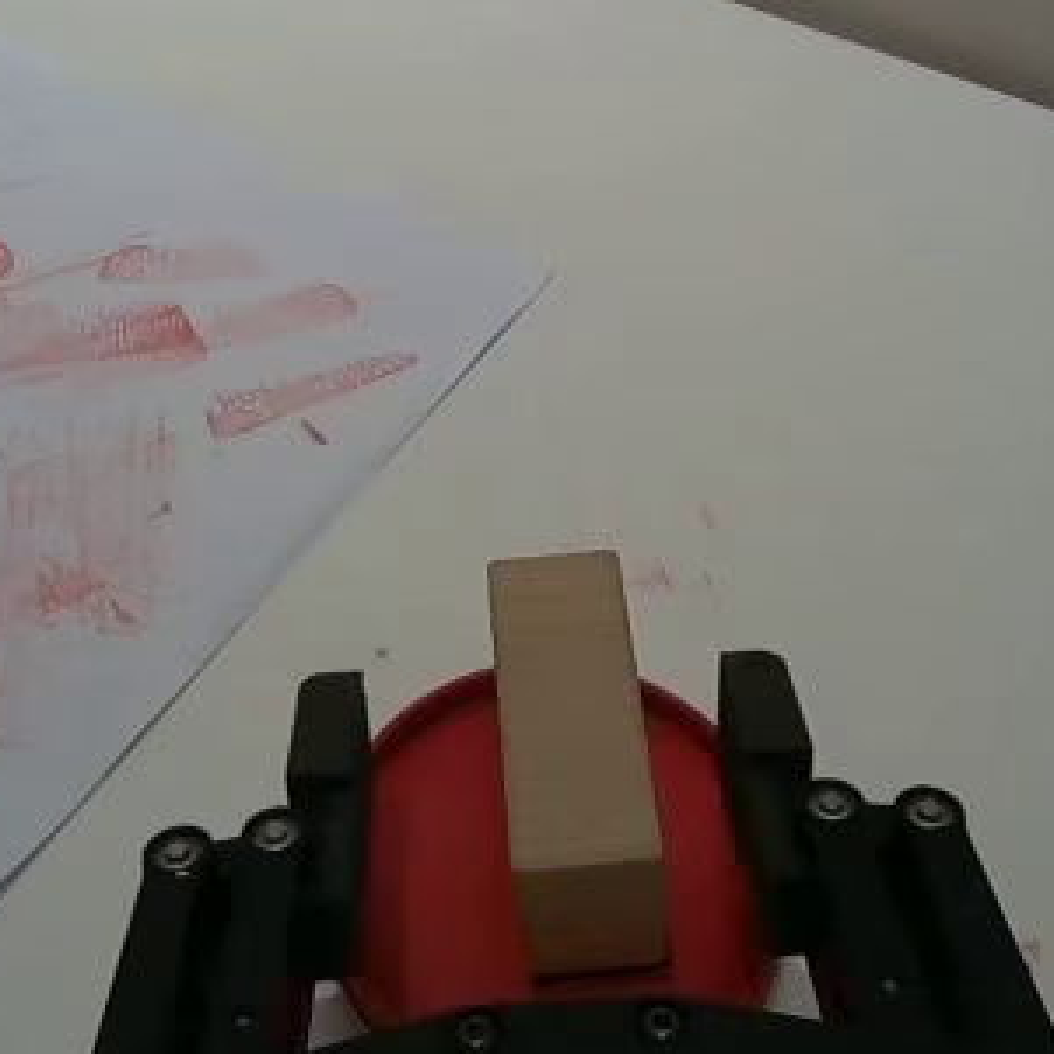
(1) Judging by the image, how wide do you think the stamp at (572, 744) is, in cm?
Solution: ~1.6 cm
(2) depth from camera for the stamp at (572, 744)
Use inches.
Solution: ~5.9 in
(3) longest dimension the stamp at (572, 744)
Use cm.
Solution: ~4.6 cm
